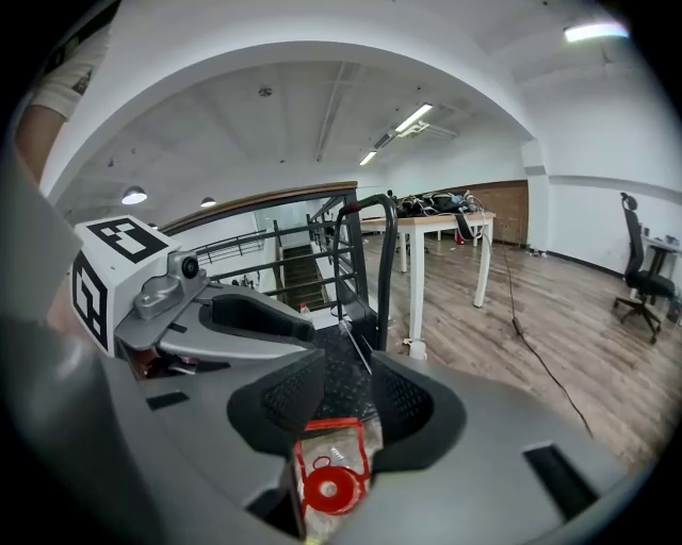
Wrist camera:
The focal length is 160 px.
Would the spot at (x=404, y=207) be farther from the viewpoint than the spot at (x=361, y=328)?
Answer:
Yes
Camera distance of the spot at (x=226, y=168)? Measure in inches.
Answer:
185.3 inches
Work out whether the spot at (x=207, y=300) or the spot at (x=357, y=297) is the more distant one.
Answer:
The spot at (x=357, y=297)
